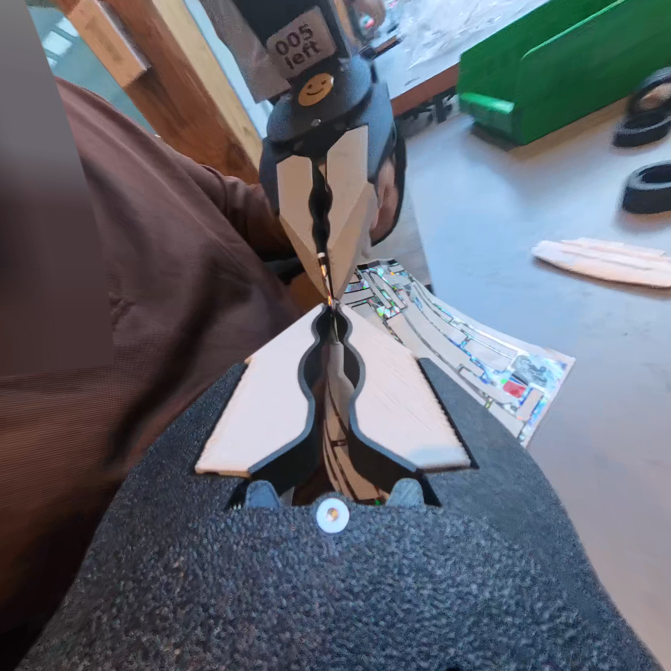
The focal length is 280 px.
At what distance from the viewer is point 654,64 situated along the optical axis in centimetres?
33.5

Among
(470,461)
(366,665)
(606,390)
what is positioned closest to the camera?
(366,665)

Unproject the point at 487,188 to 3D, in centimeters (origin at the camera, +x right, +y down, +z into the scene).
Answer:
(19.9, -19.3, 36.9)

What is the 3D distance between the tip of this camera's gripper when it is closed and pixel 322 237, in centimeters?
4.5

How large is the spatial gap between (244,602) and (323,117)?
217 mm

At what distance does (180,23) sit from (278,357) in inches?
36.21

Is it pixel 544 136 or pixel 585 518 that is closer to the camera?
pixel 585 518

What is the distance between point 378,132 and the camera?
15.7cm

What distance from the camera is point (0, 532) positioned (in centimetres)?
14.8

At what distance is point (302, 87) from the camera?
18.9 centimetres

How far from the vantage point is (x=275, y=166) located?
7.22 inches

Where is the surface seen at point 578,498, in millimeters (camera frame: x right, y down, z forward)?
(129, 87, 149)

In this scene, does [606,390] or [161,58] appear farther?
[161,58]

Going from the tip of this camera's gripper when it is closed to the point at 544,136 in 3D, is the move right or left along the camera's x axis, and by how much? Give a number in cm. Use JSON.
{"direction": "right", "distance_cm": 28.6}

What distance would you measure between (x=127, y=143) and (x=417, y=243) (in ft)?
1.088

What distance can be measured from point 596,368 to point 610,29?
397mm

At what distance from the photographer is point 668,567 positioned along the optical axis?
123 millimetres

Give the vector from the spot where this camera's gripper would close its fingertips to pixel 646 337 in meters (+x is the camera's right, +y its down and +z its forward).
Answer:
(0.202, 0.015, 0.030)

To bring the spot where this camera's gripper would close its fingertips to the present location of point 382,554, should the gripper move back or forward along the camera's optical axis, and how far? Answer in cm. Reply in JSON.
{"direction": "back", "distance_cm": 10.6}

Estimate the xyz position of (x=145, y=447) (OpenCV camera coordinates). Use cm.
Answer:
(-13.5, 8.0, 20.1)

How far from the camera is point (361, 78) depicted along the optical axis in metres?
0.169

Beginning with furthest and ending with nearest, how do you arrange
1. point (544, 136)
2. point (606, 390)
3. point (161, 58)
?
point (161, 58), point (544, 136), point (606, 390)

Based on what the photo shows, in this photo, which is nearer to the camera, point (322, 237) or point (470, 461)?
point (470, 461)

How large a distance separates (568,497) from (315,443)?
0.161 meters

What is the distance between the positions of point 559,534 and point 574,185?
382 millimetres

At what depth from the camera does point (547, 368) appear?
197 millimetres

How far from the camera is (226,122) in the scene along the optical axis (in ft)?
2.254
